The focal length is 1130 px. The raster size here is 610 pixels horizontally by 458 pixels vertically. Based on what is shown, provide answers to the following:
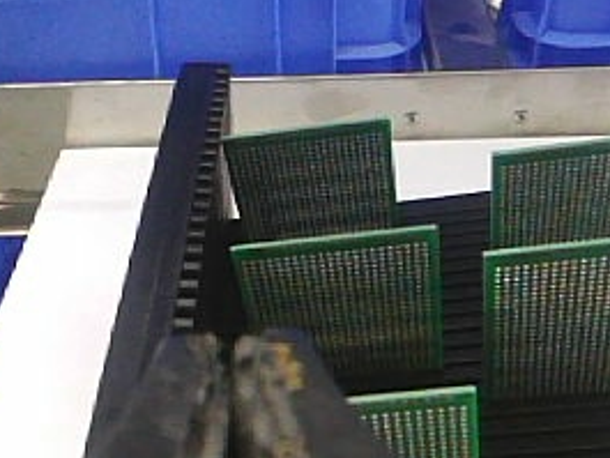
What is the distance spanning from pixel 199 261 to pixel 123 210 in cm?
22.4

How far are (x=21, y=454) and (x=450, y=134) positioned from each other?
30.3cm

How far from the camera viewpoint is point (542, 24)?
583 mm

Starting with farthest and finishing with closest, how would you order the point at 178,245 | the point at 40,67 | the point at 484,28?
the point at 484,28, the point at 40,67, the point at 178,245

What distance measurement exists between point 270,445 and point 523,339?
248mm

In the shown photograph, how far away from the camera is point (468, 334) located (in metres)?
0.39

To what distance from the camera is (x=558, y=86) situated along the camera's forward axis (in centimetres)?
59.0

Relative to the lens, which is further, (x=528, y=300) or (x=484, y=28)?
(x=484, y=28)

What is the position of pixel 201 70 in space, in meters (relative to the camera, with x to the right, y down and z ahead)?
(-0.041, -0.063, 0.443)

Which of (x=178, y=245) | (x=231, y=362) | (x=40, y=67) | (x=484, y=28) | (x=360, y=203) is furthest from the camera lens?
(x=484, y=28)

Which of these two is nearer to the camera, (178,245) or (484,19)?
(178,245)

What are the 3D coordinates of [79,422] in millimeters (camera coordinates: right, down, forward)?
(-80, 69, 404)

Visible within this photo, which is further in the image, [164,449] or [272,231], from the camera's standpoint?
[272,231]

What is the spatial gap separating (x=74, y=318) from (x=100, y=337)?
1.8 cm

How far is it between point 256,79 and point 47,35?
0.11m

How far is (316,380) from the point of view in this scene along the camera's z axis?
0.11 meters

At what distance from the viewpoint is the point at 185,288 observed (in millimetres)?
306

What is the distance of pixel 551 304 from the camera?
0.33 meters

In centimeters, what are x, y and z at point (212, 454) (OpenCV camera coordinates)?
(-0.9, 2.1, 10.6)

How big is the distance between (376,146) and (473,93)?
0.20 meters

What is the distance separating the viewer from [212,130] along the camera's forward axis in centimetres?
39.6

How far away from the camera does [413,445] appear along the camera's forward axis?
277mm

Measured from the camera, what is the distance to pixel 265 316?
35.2 centimetres
